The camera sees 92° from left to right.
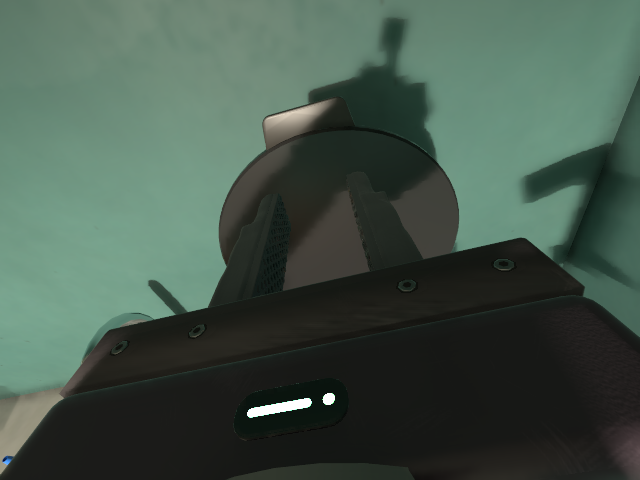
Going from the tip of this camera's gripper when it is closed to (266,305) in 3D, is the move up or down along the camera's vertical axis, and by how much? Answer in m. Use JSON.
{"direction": "down", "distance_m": 0.039}

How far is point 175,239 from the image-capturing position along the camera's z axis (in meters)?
0.56

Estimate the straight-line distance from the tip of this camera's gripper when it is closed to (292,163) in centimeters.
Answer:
9.5

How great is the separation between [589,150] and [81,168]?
0.81 metres

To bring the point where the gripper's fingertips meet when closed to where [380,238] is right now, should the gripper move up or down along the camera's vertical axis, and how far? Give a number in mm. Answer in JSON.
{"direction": "down", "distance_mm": 22}

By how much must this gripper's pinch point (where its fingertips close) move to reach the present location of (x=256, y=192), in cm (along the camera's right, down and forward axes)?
(-5.6, -2.1, 9.7)

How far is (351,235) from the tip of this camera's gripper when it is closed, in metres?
0.14

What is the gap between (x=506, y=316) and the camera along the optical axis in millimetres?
54

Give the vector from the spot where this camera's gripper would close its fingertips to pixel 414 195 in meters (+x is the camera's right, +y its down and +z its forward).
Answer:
(0.091, -0.019, 0.108)

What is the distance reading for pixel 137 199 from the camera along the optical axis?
0.51 metres

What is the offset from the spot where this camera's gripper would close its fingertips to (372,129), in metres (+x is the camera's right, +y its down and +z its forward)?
(0.045, -0.068, 0.070)

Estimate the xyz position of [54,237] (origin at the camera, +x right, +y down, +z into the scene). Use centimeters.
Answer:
(-46.8, -0.4, 54.3)

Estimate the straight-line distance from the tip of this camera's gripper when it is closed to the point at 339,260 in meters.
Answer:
0.16

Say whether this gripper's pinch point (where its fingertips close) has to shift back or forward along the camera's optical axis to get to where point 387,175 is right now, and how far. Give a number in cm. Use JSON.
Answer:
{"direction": "forward", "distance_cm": 9.4}

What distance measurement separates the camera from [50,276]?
1.976 feet

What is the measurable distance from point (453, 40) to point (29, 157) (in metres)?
0.61

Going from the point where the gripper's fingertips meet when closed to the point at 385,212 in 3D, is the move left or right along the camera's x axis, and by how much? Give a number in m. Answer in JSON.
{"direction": "right", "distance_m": 0.028}

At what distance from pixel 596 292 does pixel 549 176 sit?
27.4cm

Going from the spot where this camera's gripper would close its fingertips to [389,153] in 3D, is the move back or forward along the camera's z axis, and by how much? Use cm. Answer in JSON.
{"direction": "forward", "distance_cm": 8.1}

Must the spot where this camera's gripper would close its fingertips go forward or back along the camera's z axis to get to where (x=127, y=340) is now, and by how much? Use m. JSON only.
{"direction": "back", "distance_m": 0.107}
